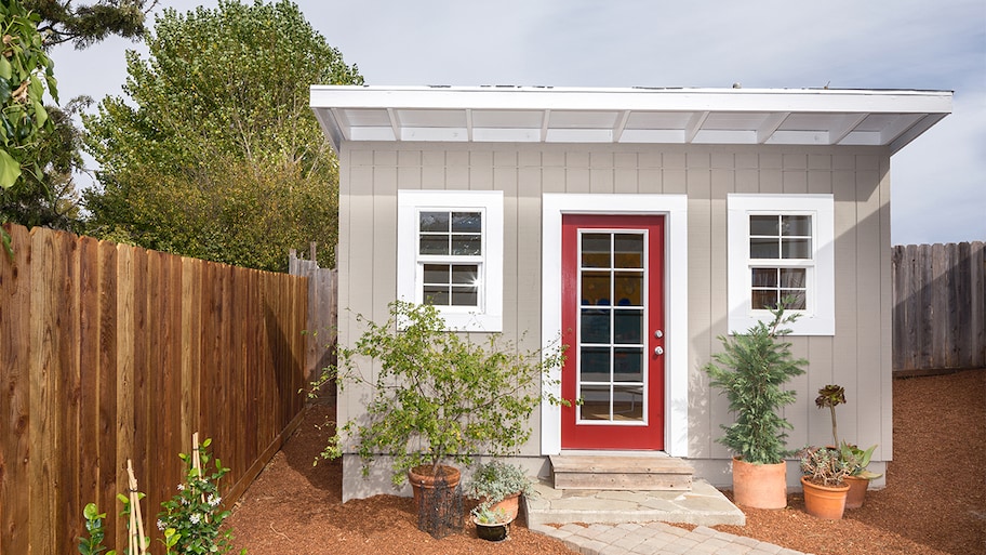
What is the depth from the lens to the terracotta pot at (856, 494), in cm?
506.2
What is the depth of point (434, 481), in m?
4.46
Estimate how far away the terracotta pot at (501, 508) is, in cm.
452.3
